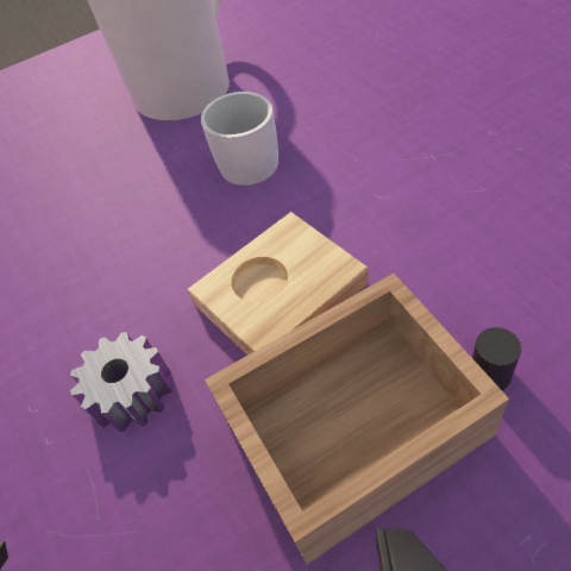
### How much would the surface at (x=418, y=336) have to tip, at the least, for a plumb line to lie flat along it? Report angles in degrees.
0 deg.

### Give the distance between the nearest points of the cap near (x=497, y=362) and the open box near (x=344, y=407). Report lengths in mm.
8mm.

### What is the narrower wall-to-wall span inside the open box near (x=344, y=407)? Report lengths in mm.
60mm.

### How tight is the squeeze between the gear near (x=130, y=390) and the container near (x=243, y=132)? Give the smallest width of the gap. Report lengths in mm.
121mm.

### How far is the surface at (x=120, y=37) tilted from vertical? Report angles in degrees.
1 deg.

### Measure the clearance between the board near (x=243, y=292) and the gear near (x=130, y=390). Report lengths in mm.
31mm.

